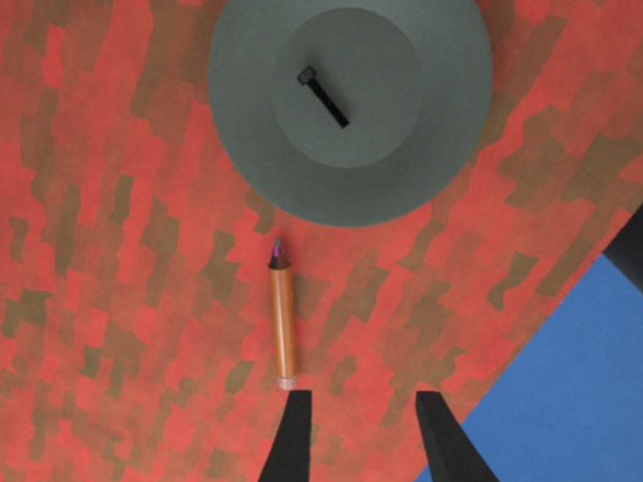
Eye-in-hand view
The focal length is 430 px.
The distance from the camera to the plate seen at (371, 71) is two hundred seventy-seven millimetres.
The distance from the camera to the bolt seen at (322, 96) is two hundred eighty millimetres.
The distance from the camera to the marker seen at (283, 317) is three hundred fifty millimetres.
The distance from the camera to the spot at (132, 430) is four hundred sixty-five millimetres.
